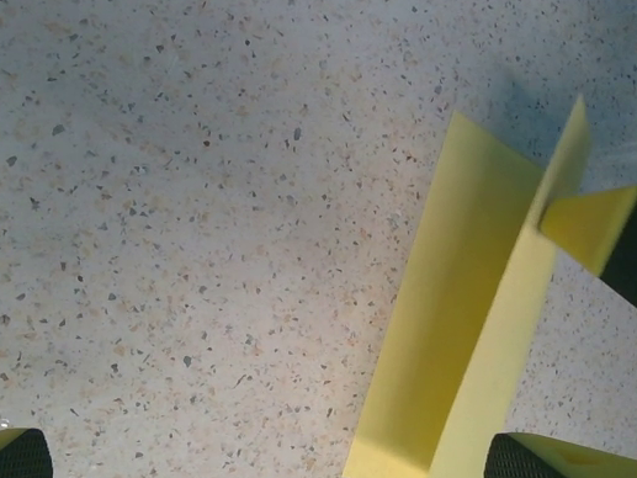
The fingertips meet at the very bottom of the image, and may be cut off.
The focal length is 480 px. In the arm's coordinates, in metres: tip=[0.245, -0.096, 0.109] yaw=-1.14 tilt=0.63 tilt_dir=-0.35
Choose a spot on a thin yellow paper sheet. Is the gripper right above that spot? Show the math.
Thin yellow paper sheet: at (479, 261)
Spot straight below the gripper: (148, 359)
Error right in the picture: about 0.176 m
Error up in the picture: about 0.037 m
Picture right, in the arm's axes = (cos(yaw), sin(yaw)) = (cos(-1.14), sin(-1.14)) = (0.418, -0.909)
Picture up, in the arm's axes = (-sin(yaw), cos(yaw)) = (0.909, 0.418)
Move = error right * picture right + error up * picture up = 0.176 * (0.418, -0.909) + 0.037 * (0.909, 0.418) = (0.107, -0.145) m
New position = tip + move = (0.245, -0.096) + (0.107, -0.145) = (0.352, -0.241) m
Length of the move = sqrt(0.107^2 + (-0.145)^2) = 0.180 m
Lined up (within 0.02 m)? 0.180 >= 0.02, so no
